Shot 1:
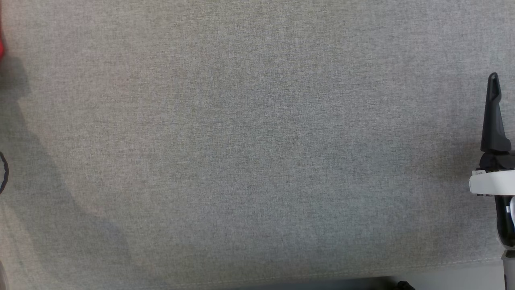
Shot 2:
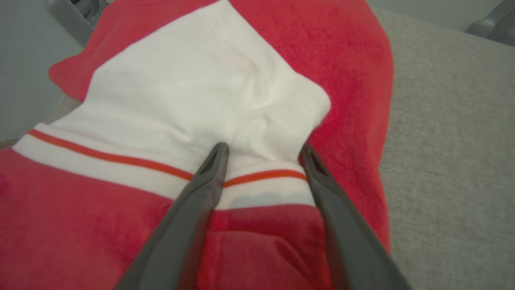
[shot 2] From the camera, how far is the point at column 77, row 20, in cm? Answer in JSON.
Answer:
{"estimate_cm": 39.2}
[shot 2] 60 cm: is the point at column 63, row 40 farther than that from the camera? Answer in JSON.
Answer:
{"estimate": false}
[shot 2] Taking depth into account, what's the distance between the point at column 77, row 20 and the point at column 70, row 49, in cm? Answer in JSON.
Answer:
{"estimate_cm": 6.1}
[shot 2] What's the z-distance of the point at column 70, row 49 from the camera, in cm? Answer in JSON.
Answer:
{"estimate_cm": 40.4}
